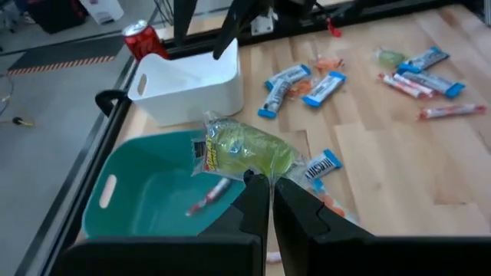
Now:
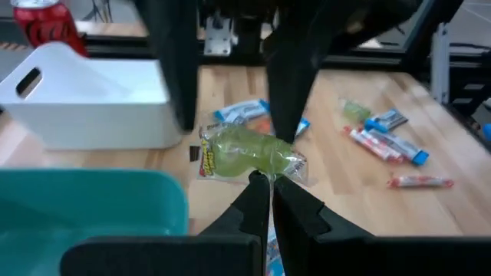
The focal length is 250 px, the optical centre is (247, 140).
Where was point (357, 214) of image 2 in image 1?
[384, 143]
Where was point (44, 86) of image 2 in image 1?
[150, 85]
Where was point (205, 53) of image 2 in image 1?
[253, 33]
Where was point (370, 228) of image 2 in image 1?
[394, 152]
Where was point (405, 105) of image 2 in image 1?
[449, 41]
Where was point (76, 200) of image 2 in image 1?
[185, 150]
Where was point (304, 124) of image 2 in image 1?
[340, 78]
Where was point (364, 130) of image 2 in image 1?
[396, 74]
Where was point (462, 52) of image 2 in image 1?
out of view
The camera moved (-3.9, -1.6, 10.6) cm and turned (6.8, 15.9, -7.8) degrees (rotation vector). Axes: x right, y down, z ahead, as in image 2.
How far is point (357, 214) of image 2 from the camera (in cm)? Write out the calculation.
In image 1: (384, 143)
Lens distortion: small
Corrected for the turn = (384, 143) rotated by (-6.8, -15.9, 7.8) degrees = (302, 184)
Disparity in x = 302 - 357 = -55 px
Pixels from centre = 302 - 247 = 55 px
Depth = (focal length * move right - pixels from centre * move ahead) / disparity = (250 * (-3.9) - 55 * 10.6) / (-55) = (-975 - 583) / (-55) = -1558 / (-55) = 28.3 cm
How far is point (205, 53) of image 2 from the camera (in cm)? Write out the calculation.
In image 1: (253, 33)
Lens distortion: small
Corrected for the turn = (253, 33) rotated by (-6.8, -15.9, 7.8) degrees = (196, 62)
Disparity in x = 196 - 205 = -9 px, too small to triangulate
Depth by eye ~ 47.6 cm
